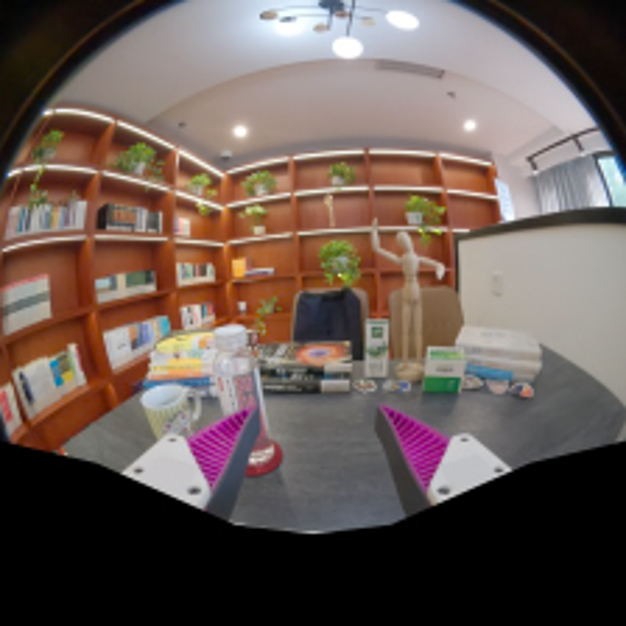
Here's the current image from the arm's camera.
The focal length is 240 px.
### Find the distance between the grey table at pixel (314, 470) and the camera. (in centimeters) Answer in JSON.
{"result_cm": 26.8}

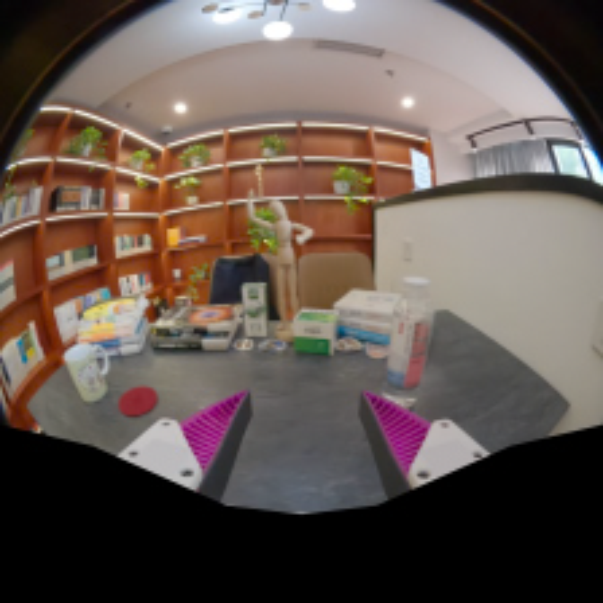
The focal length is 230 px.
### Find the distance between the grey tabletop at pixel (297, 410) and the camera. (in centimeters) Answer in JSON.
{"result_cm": 32.4}

